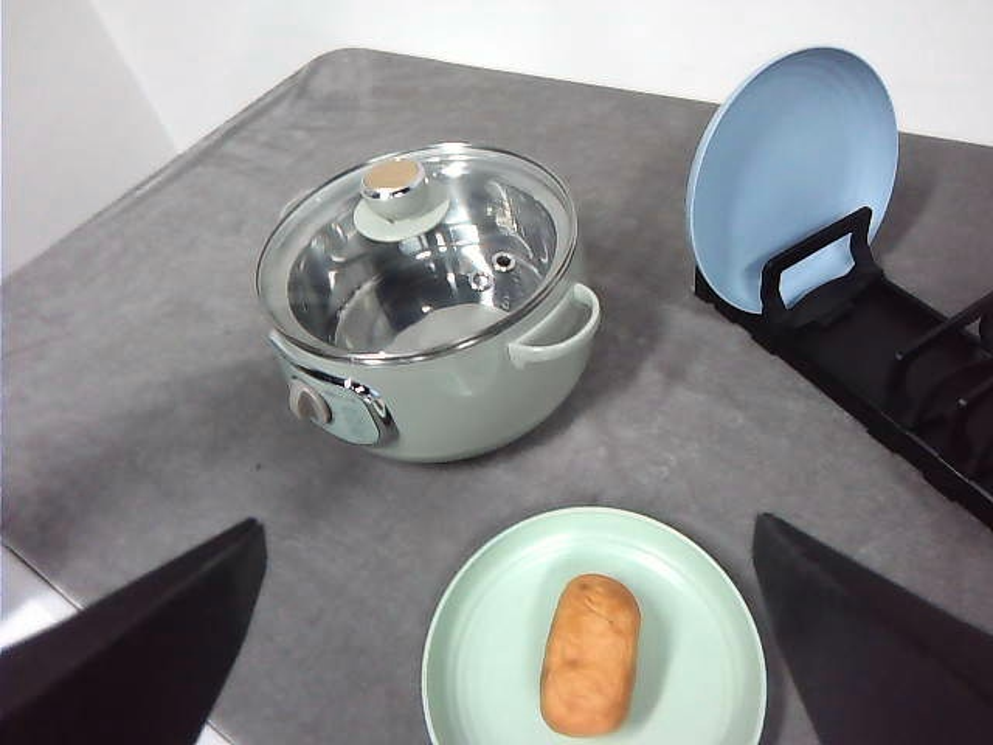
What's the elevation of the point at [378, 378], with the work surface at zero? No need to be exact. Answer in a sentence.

The point at [378, 378] is 5 in above the work surface.

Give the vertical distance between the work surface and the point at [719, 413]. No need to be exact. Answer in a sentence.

The point at [719, 413] is 0 in above the work surface.

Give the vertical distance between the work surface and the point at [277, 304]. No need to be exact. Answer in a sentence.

The point at [277, 304] is 5 in above the work surface.

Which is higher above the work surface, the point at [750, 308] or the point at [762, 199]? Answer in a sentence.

The one that's higher is the point at [762, 199].

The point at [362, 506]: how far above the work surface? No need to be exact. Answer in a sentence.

The point at [362, 506] is 0 in above the work surface.

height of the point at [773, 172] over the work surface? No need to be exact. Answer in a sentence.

The point at [773, 172] is 4 in above the work surface.

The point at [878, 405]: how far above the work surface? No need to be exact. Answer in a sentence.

Measured up from the work surface, the point at [878, 405] is at 1 in.

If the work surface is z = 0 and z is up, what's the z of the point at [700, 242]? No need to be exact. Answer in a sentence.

Relative to the work surface, the height of the point at [700, 242] is 4 in.

